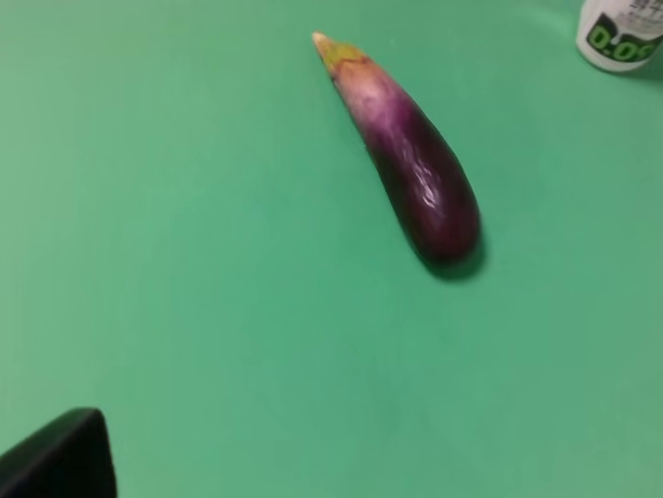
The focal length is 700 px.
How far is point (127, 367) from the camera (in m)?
0.307
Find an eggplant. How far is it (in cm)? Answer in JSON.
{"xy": [419, 169], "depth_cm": 33.0}
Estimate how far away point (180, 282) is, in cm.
32.6
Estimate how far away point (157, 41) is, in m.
0.389
